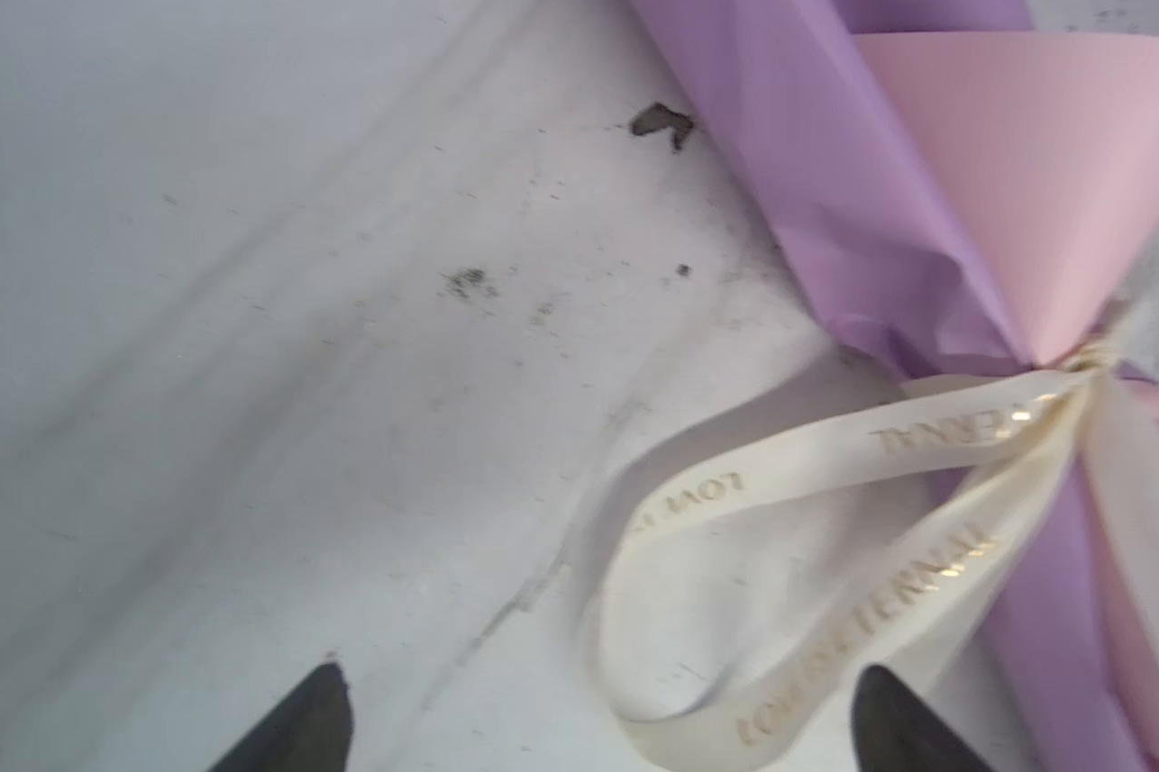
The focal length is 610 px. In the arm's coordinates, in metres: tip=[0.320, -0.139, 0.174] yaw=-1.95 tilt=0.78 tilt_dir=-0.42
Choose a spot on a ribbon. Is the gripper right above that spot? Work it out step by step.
Ribbon: at (788, 470)
Going straight down, the gripper lands at: (582, 625)
Offset right in the image ≈ 0.085 m
Offset up in the image ≈ 0.055 m
Image right, in the arm's axes = (cos(yaw), sin(yaw)) = (cos(-1.95), sin(-1.95)) = (-0.370, -0.929)
Image up, in the arm's axes = (-sin(yaw), cos(yaw)) = (0.929, -0.370)
Move = offset right * image right + offset up * image up = 0.085 * (-0.370, -0.929) + 0.055 * (0.929, -0.370) = (0.020, -0.099) m
New position = tip + move = (0.320, -0.139) + (0.020, -0.099) = (0.340, -0.238) m
Distance to move = sqrt(0.020^2 + (-0.099)^2) = 0.101 m
Lined up (within 0.02 m)? 0.101 >= 0.02, so no
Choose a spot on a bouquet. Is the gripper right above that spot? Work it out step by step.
Bouquet: at (927, 200)
Going straight down, the gripper lands at: (582, 625)
Offset right in the image ≈ 0.112 m
Offset up in the image ≈ 0.127 m
Image right, in the arm's axes = (cos(yaw), sin(yaw)) = (cos(-1.95), sin(-1.95)) = (-0.370, -0.929)
Image up, in the arm's axes = (-sin(yaw), cos(yaw)) = (0.929, -0.370)
Move = offset right * image right + offset up * image up = 0.112 * (-0.370, -0.929) + 0.127 * (0.929, -0.370) = (0.077, -0.151) m
New position = tip + move = (0.320, -0.139) + (0.077, -0.151) = (0.397, -0.290) m
Distance to move = sqrt(0.077^2 + (-0.151)^2) = 0.169 m
Lined up (within 0.02 m)? 0.169 >= 0.02, so no
